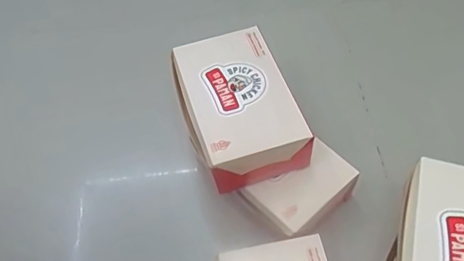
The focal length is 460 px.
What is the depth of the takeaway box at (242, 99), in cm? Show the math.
Edge pixels: (215, 36), (262, 180)
True size: about 17.7 cm
Size in pixels = sqrt((262 - 215)^2 + (180 - 36)^2) = 151 px
Distance from the camera = focal length * true size / size in pixels = 460 * 17.7 / 151 = 53.9 cm
